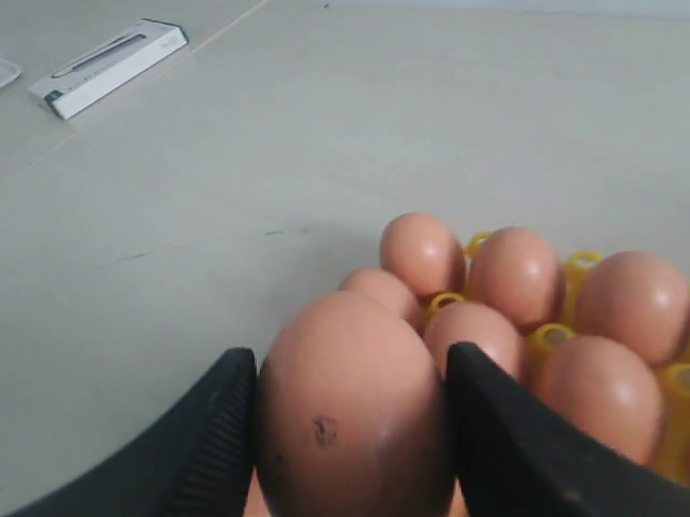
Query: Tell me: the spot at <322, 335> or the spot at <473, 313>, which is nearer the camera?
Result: spot at <322, 335>
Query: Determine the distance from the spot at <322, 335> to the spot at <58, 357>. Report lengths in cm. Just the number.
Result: 33.8
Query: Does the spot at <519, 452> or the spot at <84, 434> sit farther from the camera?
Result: spot at <84, 434>
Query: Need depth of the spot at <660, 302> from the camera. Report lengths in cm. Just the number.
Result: 20.2
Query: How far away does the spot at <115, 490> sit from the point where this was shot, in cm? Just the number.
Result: 6.7
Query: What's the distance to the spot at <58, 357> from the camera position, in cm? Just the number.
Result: 37.3
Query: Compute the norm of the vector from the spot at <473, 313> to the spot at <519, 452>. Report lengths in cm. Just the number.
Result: 13.8
